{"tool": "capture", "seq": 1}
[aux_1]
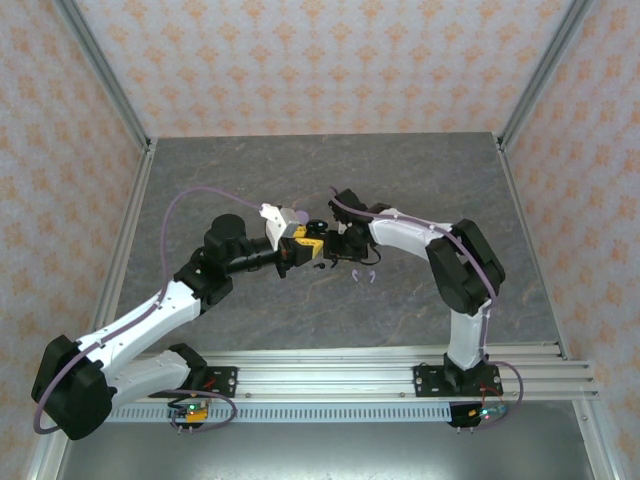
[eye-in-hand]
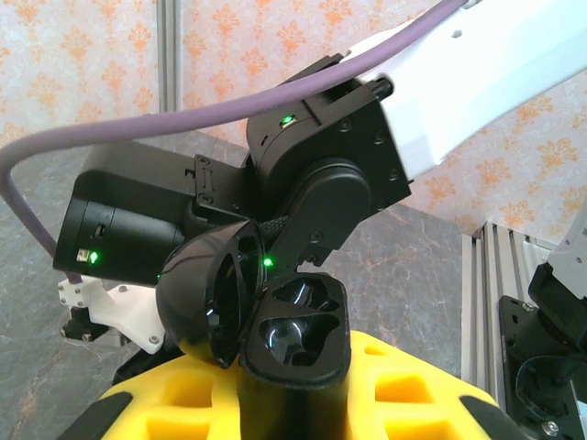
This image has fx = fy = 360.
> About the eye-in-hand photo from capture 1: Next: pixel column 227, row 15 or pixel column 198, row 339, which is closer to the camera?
pixel column 198, row 339
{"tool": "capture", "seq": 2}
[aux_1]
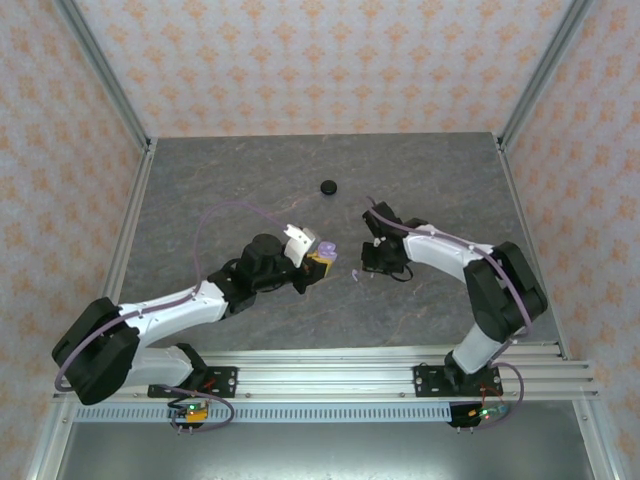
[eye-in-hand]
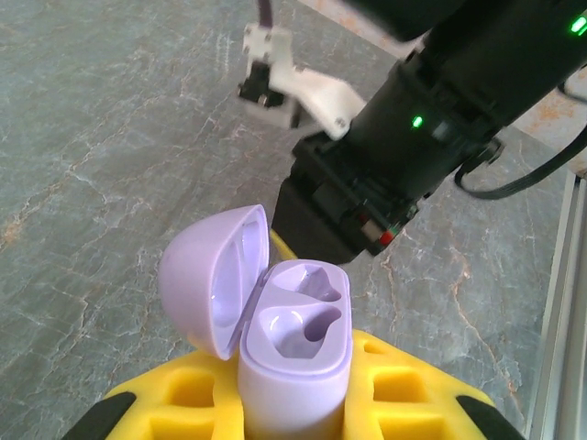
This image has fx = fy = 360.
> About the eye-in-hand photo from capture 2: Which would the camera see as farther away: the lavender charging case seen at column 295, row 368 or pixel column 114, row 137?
pixel column 114, row 137
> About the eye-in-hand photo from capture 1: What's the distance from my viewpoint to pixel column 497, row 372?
0.414 meters
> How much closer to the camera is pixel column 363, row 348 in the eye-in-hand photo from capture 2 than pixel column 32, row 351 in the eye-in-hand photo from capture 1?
0.258 meters
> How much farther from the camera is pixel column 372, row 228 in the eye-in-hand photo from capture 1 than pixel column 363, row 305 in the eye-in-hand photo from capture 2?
0.323 meters
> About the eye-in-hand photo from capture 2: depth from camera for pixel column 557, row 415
0.266 meters
